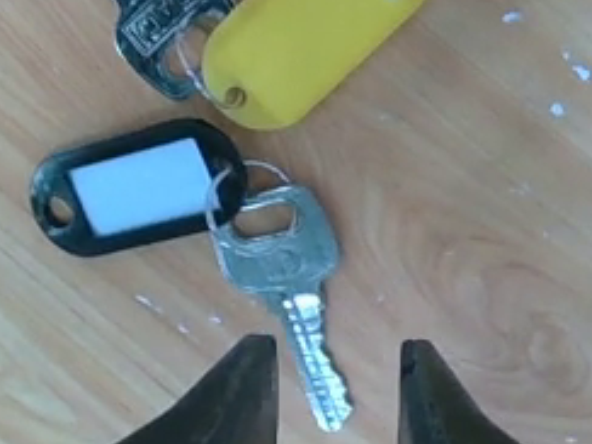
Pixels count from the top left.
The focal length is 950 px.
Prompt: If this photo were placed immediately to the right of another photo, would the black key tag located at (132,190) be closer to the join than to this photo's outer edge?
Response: yes

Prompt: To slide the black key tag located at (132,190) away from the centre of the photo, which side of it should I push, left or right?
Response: right

